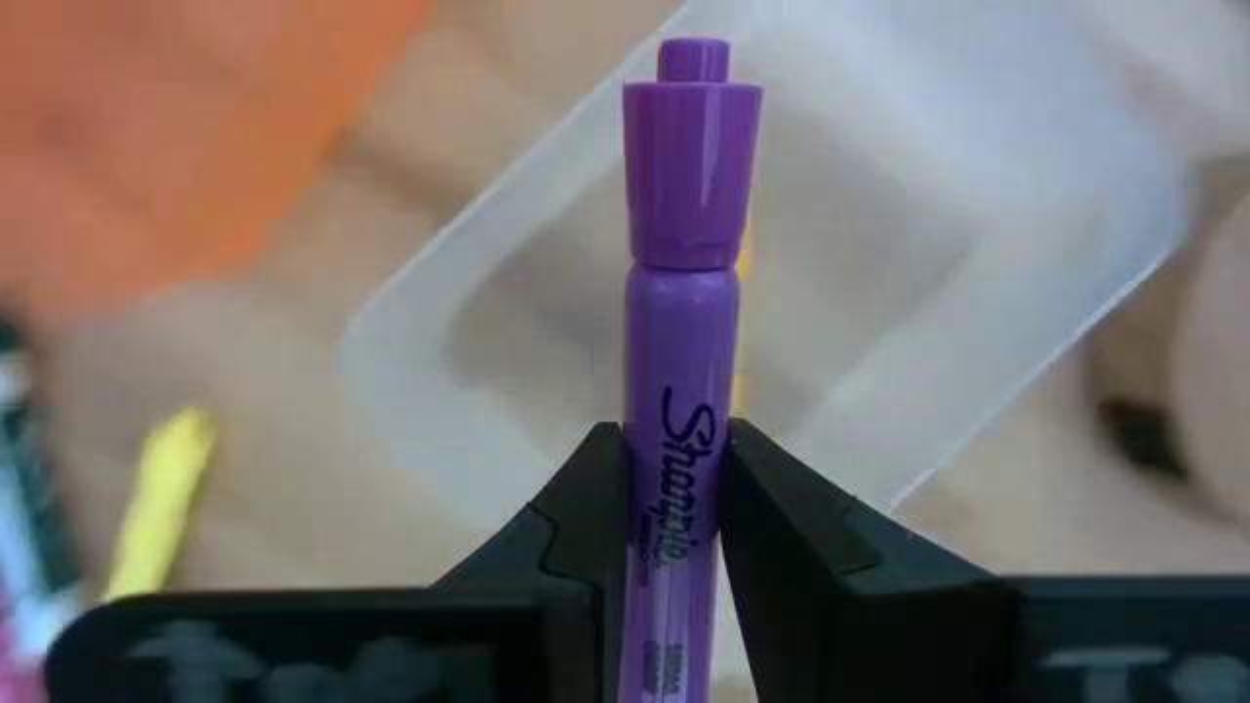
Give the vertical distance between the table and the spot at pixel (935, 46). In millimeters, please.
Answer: 0
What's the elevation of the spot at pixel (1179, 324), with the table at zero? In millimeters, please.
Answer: 30
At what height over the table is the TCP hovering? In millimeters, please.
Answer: 112
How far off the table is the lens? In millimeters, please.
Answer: 219
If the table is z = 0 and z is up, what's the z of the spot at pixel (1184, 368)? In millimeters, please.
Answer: 31
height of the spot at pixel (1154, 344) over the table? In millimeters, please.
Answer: 22
